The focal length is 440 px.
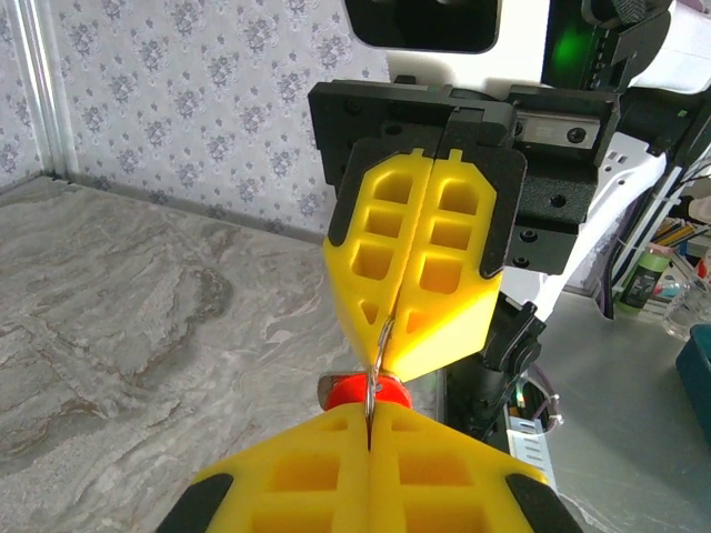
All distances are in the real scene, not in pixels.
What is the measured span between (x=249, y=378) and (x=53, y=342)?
21.7 cm

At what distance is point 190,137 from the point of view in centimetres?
76.5

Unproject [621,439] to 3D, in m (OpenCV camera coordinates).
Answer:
(0.313, 0.206, 0.517)

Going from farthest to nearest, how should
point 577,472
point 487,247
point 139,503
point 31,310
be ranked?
point 31,310 → point 577,472 → point 139,503 → point 487,247

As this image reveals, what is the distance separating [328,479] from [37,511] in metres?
0.40

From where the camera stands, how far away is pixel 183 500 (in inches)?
2.32

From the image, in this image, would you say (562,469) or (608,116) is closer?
(608,116)

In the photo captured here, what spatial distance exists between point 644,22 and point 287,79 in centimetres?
56.7

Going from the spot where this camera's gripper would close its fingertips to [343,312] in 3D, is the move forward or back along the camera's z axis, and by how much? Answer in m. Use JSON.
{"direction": "forward", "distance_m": 0.029}

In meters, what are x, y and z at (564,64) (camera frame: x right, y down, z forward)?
(0.105, -0.104, 0.223)

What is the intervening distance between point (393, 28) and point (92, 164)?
0.88 meters

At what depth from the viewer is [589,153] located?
145mm

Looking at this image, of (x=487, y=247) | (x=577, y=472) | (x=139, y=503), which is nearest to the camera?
(x=487, y=247)

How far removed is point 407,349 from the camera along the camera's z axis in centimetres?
11.1

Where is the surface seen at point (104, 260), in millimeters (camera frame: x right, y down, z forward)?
(-358, -10, 605)

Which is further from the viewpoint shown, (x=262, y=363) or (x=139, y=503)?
(x=262, y=363)

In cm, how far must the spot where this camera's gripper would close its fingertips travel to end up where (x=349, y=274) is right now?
4.3

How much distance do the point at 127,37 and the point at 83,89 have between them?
0.437 ft

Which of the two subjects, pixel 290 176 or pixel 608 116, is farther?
pixel 290 176

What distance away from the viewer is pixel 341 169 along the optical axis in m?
0.17

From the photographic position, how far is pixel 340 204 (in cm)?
12.8

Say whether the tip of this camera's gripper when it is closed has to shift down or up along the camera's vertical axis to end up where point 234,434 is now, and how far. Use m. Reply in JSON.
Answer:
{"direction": "down", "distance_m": 0.130}

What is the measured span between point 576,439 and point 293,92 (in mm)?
631

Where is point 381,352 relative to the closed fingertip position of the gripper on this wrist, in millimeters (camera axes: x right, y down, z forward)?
(4, -14, 17)

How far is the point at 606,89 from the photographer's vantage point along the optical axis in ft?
0.75

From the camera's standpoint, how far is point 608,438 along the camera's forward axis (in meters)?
0.52

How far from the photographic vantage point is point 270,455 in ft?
0.23
